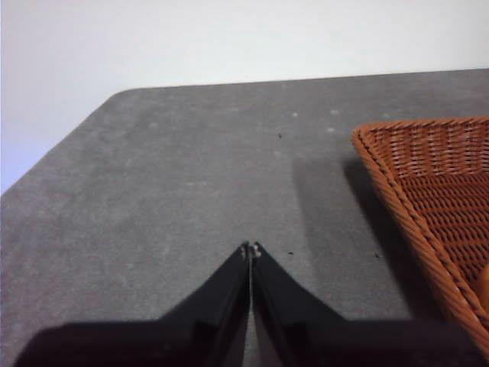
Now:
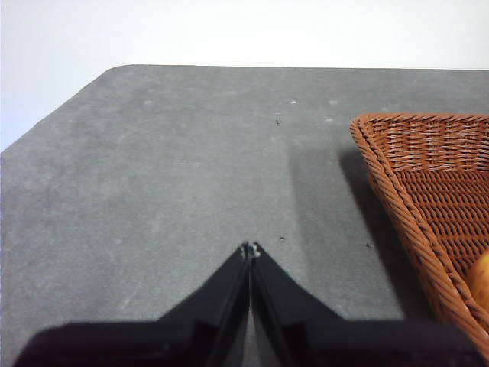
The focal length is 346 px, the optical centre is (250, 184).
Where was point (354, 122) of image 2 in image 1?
[355, 133]
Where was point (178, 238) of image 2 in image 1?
[188, 259]
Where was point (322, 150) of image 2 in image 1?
[326, 161]
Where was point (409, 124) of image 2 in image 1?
[411, 131]
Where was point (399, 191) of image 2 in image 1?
[402, 201]
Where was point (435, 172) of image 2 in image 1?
[440, 177]
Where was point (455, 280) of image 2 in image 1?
[463, 289]
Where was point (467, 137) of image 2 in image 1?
[469, 139]
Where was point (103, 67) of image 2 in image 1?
[108, 92]
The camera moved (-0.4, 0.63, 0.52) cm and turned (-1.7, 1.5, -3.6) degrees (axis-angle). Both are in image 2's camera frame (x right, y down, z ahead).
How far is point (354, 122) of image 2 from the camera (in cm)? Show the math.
In image 1: (355, 133)
Lens distortion: small
Corrected for the turn = (355, 133) rotated by (1.7, -1.5, 3.6) degrees = (349, 129)
Parallax in y = 129 - 122 = 7 px, too small to triangulate
Estimated depth ~ 35.6 cm
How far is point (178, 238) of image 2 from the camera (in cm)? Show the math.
In image 1: (188, 259)
Lens distortion: small
Corrected for the turn = (188, 259) rotated by (1.7, -1.5, 3.6) degrees = (175, 244)
Parallax in y = 244 - 238 = 6 px, too small to triangulate
Estimated depth ~ 30.6 cm
